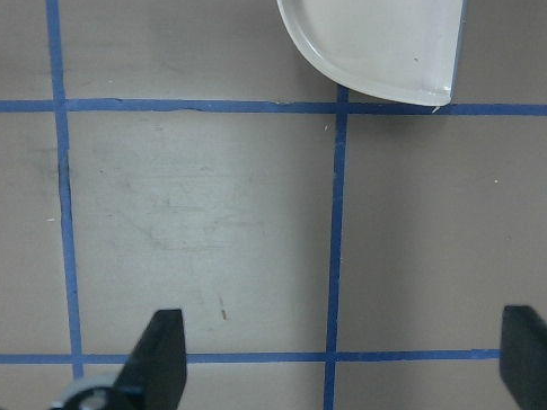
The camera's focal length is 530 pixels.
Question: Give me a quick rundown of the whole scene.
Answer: A flat grey-beige surface is split into a grid by blue strips, with a few scuffs and specks on it. A white object with a curved, raised rim comes into view at the top, right of centre. Two dark gripper fingers show at the bottom left and right edges.

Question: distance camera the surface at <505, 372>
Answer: 14.0 cm

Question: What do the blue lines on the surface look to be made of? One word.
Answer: Tape

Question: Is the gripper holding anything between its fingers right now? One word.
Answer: No

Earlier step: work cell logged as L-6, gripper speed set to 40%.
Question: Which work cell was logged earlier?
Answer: Work cell L-6

